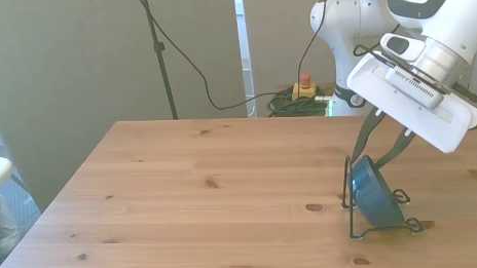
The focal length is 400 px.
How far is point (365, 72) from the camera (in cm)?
63.0
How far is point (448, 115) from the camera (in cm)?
59.2
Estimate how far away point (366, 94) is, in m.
0.632
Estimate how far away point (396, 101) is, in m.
0.615
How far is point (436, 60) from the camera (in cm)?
56.8
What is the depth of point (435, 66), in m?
0.569
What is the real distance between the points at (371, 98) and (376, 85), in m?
0.020
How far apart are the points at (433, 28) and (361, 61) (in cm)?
11.4
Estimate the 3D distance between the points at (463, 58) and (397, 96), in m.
0.105
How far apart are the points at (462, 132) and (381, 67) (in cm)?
15.5
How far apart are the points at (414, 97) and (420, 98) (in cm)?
0.9
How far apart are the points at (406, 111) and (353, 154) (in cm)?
10.8
